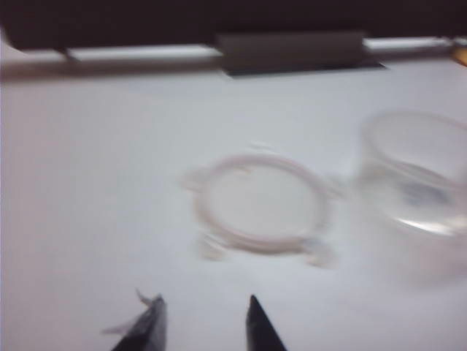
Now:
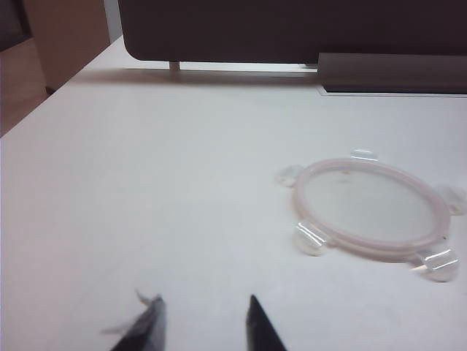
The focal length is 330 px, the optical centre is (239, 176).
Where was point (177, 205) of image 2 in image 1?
[78, 229]
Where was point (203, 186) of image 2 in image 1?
[105, 203]
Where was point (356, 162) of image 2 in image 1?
[254, 157]
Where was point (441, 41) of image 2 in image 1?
[331, 19]
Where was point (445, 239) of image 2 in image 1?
[326, 224]
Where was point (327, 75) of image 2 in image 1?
[229, 58]
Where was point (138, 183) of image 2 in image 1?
[33, 208]
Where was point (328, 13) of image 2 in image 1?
out of view
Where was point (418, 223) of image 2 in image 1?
[305, 212]
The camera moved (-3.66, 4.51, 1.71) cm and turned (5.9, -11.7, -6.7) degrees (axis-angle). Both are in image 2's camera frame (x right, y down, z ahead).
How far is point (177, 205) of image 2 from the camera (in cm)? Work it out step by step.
In image 1: (78, 229)
Lens distortion: small
With the camera's turn undone = (78, 229) rotated by (-5.9, 11.7, 6.7) degrees = (146, 245)
Parallax in y = 245 - 205 = 40 px
Pixels from centre = 245 - 176 = 69 px
Depth = (focal length · move down - pixels from centre · move ahead) / parallax = (330 · 4.51 - 69 · 1.71) / 40 = (1488.3 - 117.99) / 40 = 1370.31 / 40 = 34.3 cm
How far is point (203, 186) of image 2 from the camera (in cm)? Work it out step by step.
In image 1: (105, 203)
Lens distortion: small
With the camera's turn undone = (105, 203) rotated by (-5.9, 11.7, 6.7) degrees = (173, 224)
Parallax in y = 224 - 186 = 38 px
Pixels from centre = 224 - 176 = 48 px
Depth = (focal length · move down - pixels from centre · move ahead) / parallax = (330 · 4.51 - 48 · 1.71) / 38 = (1488.3 - 82.08) / 38 = 1406.22 / 38 = 37.0 cm
